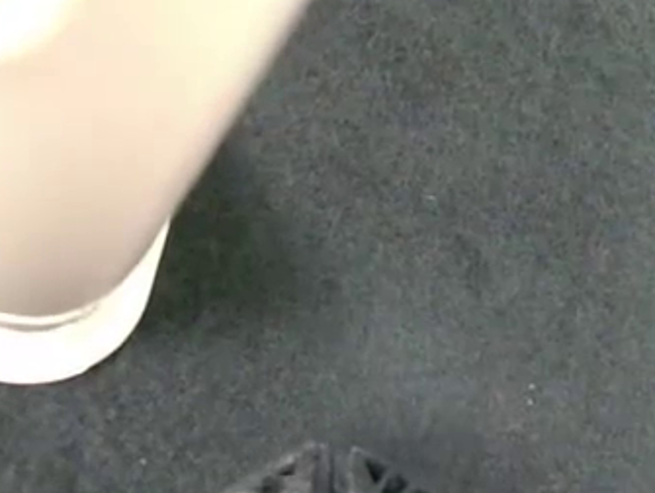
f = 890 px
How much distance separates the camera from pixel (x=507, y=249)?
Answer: about 15.6 cm
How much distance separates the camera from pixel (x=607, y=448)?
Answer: about 15.2 cm
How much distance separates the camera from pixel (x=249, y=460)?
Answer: about 13.3 cm
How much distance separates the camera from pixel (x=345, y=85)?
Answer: about 15.5 cm
